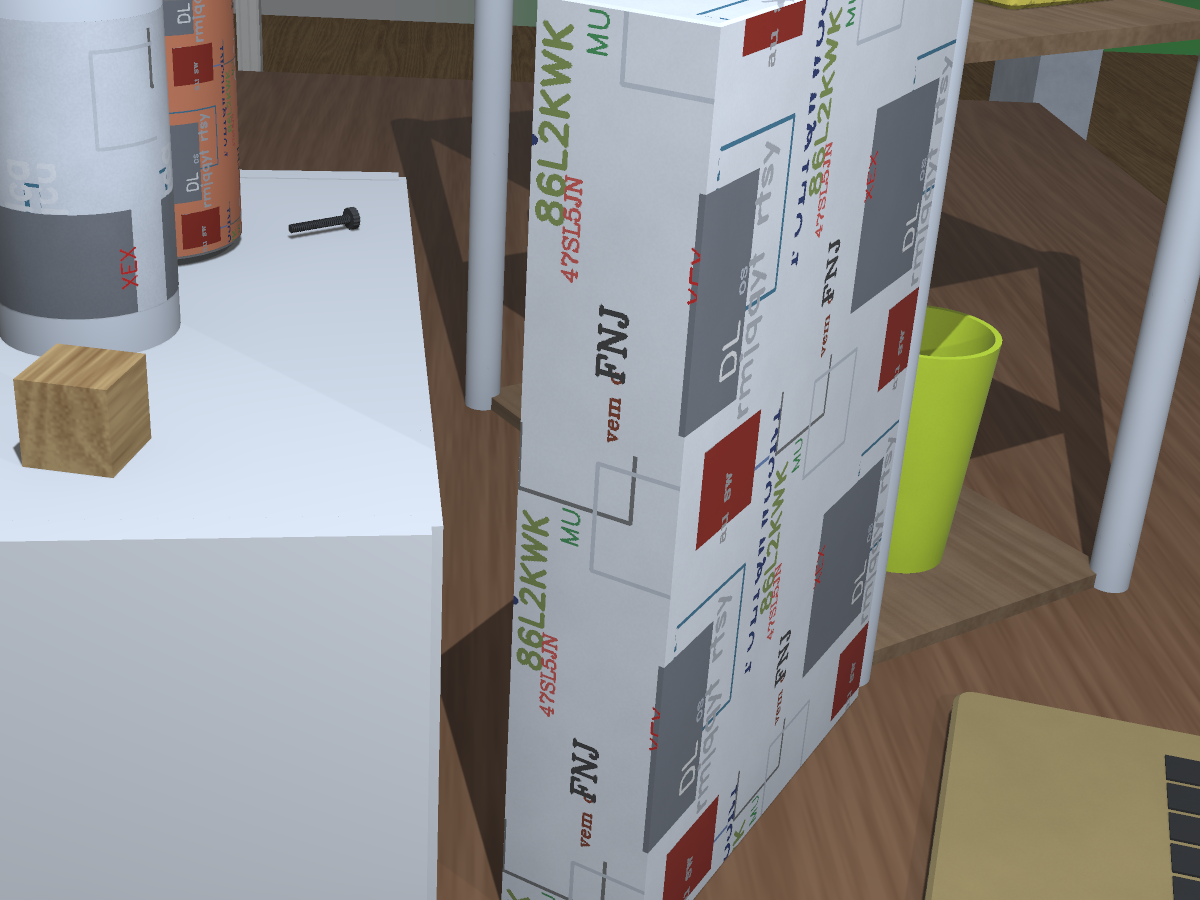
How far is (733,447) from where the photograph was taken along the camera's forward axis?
1.628 ft

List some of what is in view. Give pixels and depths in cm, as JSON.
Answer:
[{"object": "bolt", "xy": [346, 219], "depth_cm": 70.9}]

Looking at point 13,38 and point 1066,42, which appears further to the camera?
point 1066,42

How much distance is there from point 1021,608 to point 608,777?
316 millimetres

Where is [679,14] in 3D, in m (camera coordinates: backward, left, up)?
(-0.420, -0.020, 0.111)

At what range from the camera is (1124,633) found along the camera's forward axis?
75.9 centimetres

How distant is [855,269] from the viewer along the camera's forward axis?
0.550 meters

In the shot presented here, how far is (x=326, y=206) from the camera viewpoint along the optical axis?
740 mm

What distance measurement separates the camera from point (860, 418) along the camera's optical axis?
1.964ft

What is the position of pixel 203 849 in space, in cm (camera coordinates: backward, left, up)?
(-50.9, 12.3, -12.4)

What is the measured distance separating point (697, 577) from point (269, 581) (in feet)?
0.418

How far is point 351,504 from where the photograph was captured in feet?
1.597

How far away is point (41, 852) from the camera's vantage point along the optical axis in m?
0.502

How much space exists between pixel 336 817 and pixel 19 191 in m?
0.231

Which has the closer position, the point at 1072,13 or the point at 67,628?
the point at 67,628

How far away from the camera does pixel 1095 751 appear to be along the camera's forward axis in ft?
2.143

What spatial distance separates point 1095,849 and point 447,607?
0.299m

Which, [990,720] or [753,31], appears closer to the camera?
[753,31]
